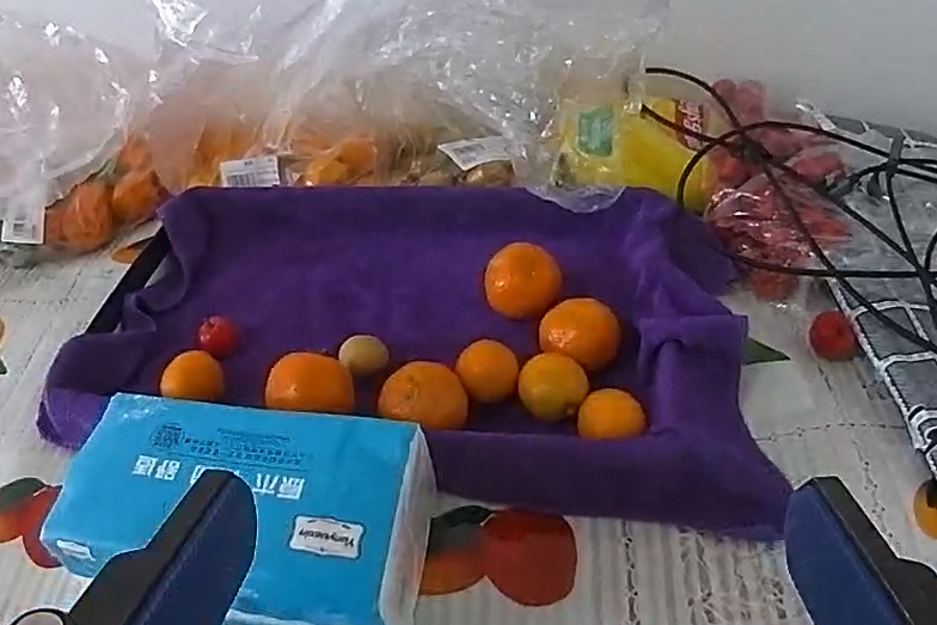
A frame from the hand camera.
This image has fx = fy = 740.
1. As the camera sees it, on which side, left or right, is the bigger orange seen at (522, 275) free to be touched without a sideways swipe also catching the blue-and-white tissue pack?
right
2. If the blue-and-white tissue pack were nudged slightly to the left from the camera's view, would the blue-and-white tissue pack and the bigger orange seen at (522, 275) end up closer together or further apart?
further apart
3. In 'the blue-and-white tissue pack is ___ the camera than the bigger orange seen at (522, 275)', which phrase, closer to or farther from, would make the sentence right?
closer to
